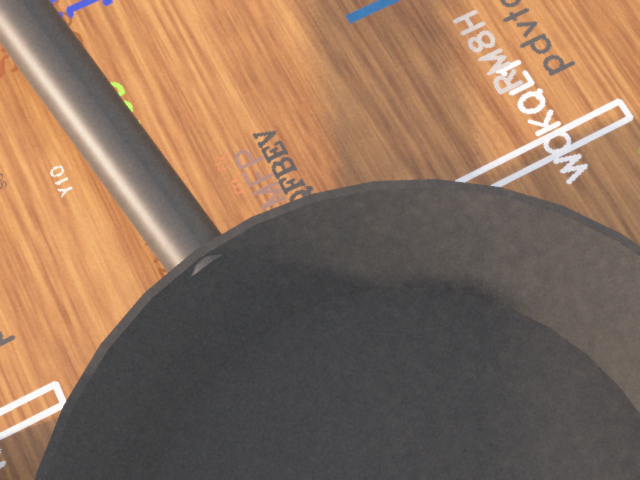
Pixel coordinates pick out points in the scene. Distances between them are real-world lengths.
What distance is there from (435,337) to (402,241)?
3.8 cm

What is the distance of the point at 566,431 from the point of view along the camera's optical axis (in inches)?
11.95

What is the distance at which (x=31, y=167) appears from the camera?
13.20 inches

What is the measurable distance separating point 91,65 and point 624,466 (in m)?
0.23

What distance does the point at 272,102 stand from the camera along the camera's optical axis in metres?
0.34

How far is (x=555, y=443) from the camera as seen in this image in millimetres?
302

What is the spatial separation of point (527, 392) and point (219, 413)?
4.27 inches

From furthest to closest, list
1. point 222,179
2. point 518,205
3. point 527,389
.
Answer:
point 222,179
point 527,389
point 518,205

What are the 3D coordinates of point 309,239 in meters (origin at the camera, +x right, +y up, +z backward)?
(-0.004, 0.000, -0.294)

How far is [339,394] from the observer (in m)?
0.31

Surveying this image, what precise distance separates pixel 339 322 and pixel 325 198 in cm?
5.3

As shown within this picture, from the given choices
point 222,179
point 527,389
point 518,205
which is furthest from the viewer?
point 222,179

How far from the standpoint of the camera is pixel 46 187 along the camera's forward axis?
0.33 metres

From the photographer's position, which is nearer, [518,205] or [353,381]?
[518,205]

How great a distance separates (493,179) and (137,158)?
0.447 feet

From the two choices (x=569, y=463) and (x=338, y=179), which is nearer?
(x=569, y=463)

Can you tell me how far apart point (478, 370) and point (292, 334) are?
6.7 cm

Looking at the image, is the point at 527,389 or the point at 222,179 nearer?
the point at 527,389

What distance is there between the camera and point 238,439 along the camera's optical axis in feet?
0.99

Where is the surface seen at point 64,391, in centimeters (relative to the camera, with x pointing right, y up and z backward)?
(-9.1, -5.4, -31.1)

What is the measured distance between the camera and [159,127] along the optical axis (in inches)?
13.40

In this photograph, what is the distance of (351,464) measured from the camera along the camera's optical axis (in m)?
0.30

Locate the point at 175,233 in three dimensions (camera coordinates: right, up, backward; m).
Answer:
(-0.046, 0.002, -0.280)
